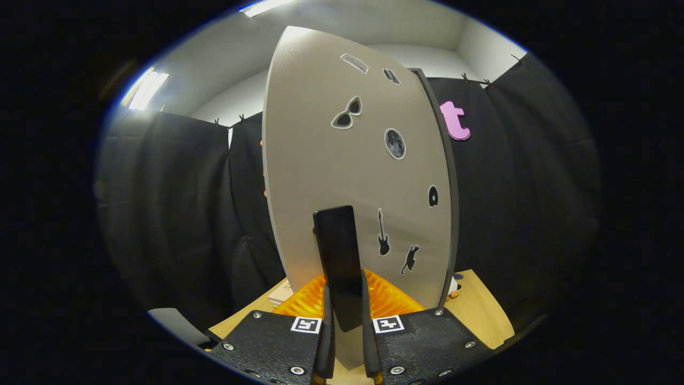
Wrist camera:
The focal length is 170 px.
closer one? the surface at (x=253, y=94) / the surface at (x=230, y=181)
the surface at (x=230, y=181)
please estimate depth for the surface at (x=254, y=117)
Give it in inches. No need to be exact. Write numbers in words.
forty-three inches
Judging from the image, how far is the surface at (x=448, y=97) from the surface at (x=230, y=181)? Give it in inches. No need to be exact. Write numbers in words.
sixty-two inches
